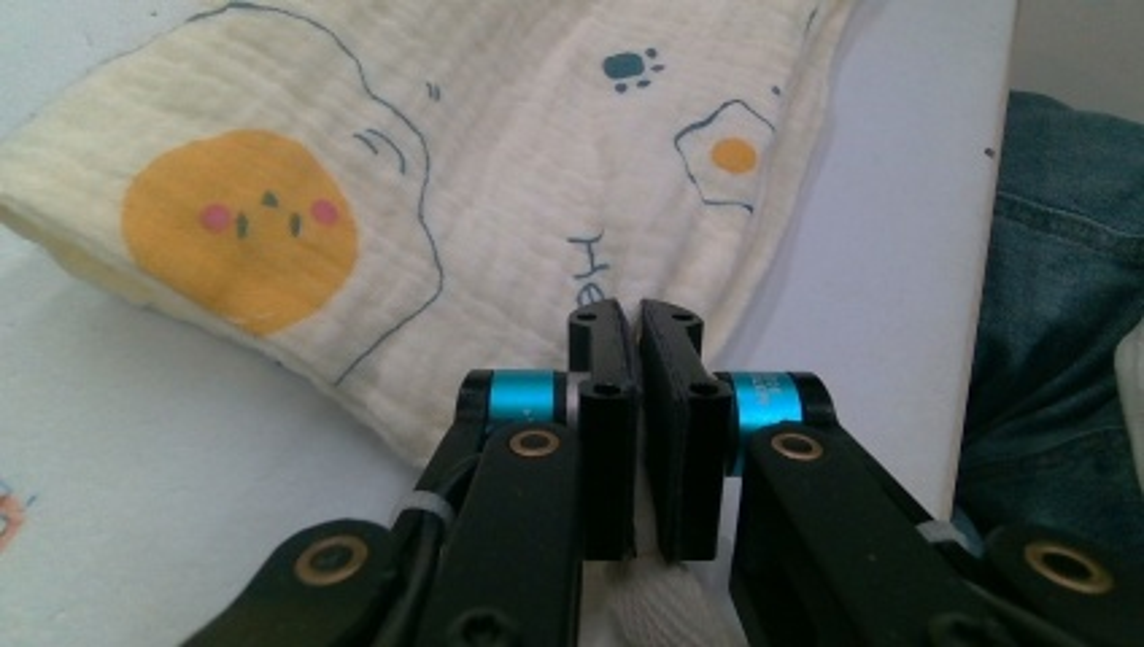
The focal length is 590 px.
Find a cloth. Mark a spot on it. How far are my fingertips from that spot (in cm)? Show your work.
Where the fingertips would meet: at (622, 362), depth ~ 11.4 cm
Cloth: at (360, 179), depth ~ 10.6 cm
Forward = object depth - fingertip depth = 10.6 - 11.4 = -0.8 cm
Right of the fingertips ~ -4.8 cm
Down from the fingertips ~ -3.4 cm
Total distance = sqrt(forward**2 + right**2 + down**2) = sqrt((-0.8)**2 + (-4.8)**2 + (-3.4)**2) = 5.9 cm
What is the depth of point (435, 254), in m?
0.107
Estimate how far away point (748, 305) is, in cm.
12.8
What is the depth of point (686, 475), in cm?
7.8
